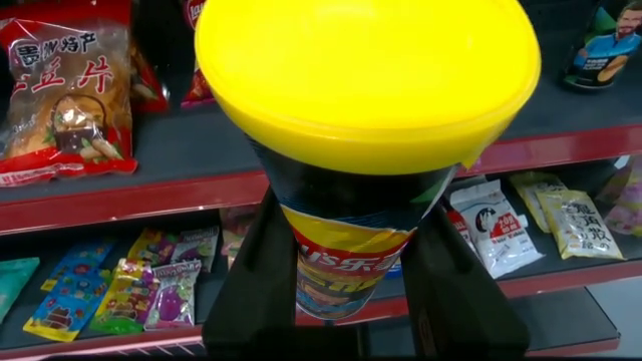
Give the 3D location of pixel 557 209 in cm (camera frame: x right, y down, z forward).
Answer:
(57.6, 5.9, 79.4)

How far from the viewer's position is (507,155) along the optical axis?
389 mm

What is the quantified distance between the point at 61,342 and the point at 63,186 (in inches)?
18.06

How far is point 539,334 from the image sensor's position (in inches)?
38.46

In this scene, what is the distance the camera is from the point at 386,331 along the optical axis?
1.017 m

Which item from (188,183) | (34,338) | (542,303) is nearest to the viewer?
(188,183)

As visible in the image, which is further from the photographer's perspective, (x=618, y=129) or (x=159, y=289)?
(x=159, y=289)

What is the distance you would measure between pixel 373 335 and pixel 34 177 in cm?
93.0

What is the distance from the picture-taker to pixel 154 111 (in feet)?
1.653

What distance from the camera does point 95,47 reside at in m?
0.421

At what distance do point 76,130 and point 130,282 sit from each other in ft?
1.507

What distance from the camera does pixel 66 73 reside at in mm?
405

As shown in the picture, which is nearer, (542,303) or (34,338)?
(34,338)

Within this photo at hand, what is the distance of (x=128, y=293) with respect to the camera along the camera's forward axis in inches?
27.79

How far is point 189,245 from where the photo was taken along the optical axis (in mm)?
795

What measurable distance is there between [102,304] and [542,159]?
844 mm

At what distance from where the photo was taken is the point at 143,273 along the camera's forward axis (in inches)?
29.05

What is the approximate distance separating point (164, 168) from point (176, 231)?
49.4cm

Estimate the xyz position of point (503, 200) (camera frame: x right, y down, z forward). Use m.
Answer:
(0.440, 0.036, 0.788)

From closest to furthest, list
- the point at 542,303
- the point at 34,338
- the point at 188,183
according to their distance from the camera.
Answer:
the point at 188,183
the point at 34,338
the point at 542,303

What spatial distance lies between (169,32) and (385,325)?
0.965m

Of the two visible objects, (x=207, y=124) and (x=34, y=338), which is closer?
(x=207, y=124)

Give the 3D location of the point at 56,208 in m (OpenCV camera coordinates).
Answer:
(-0.313, 0.027, 0.383)
